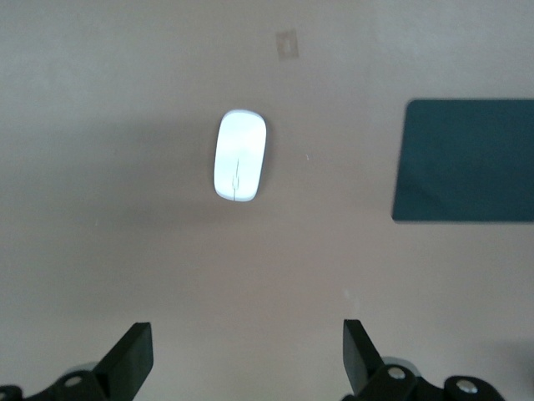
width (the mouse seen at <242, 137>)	0.060 metres.
